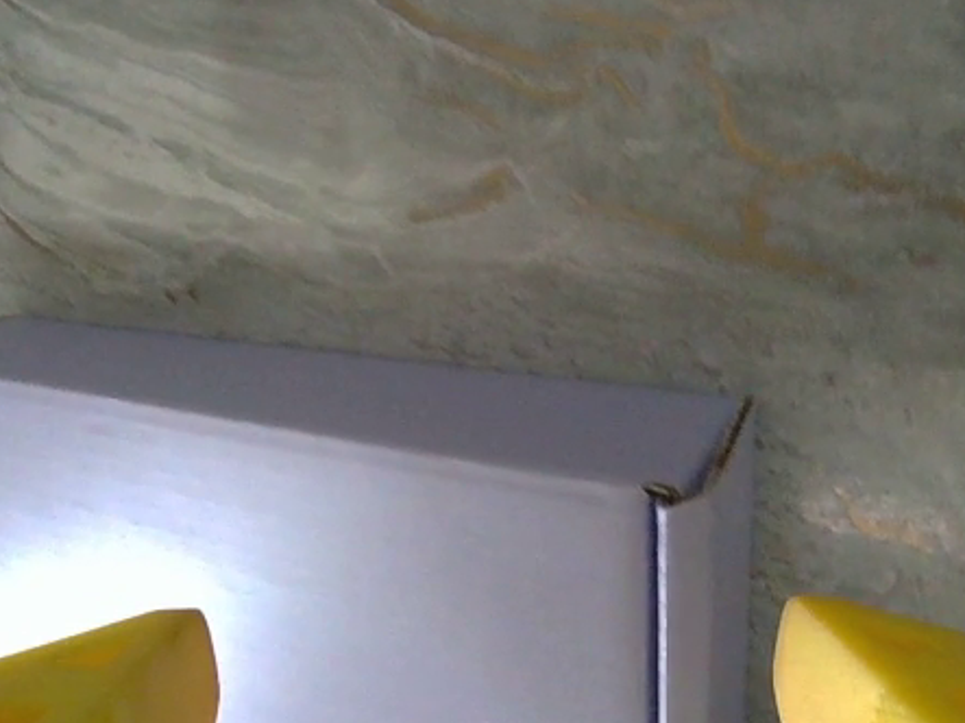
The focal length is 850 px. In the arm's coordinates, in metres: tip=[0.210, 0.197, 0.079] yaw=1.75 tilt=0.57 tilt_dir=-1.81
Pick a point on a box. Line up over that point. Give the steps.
Box: pixel (286, 562)
Going straight down, the gripper lands at: (584, 552)
Offset right in the picture ≈ -0.053 m
Offset up in the picture ≈ -0.015 m
Picture right, in the arm's axes = (cos(yaw), sin(yaw)) = (cos(1.75), sin(1.75)) = (-0.178, 0.984)
Picture up, in the arm's axes = (-sin(yaw), cos(yaw)) = (-0.984, -0.178)
Move = offset right · picture right + offset up · picture up = -0.053 · (-0.178, 0.984) + (-0.015) · (-0.984, -0.178) = (0.024, -0.049) m
Target = tip + move = (0.210, 0.197) + (0.024, -0.049) = (0.234, 0.148) m
Length of the move = √(0.024² + (-0.049)²) = 0.055 m
Lined up before moving (within 0.02 m)? 0.055 ≥ 0.02, so no
